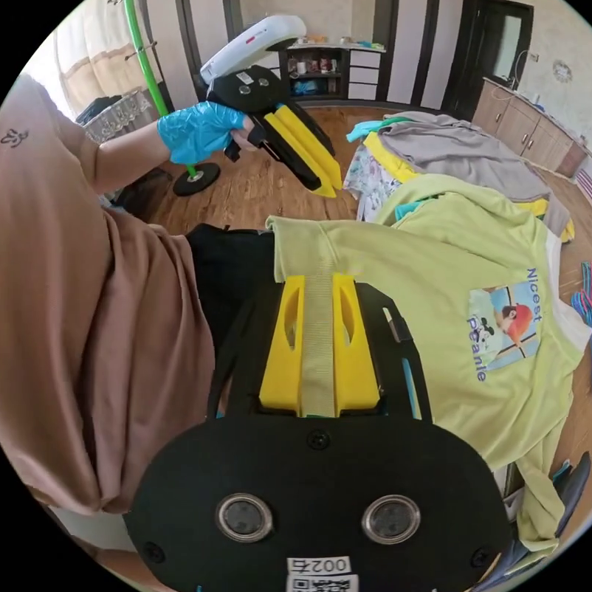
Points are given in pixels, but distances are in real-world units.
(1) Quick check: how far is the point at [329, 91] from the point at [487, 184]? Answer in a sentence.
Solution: A straight line from the point at [329, 91] to the point at [487, 184] would be 292.9 cm long.
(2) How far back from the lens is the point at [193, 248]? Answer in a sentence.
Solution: The point at [193, 248] sits 27.0 cm from the camera.
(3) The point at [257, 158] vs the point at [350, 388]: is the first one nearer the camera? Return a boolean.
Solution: False
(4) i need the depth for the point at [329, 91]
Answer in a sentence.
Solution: The point at [329, 91] has a depth from the camera of 192.5 cm.
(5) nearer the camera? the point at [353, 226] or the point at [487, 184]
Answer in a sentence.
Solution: Depth-wise, of the point at [353, 226] and the point at [487, 184], the nearer is the point at [353, 226].
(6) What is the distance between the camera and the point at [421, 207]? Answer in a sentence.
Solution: Judging by eye, the point at [421, 207] is 33.6 cm from the camera.
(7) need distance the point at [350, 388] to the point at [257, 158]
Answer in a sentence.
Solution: In the real scene, the point at [350, 388] and the point at [257, 158] are separated by 195.8 cm, point to point.
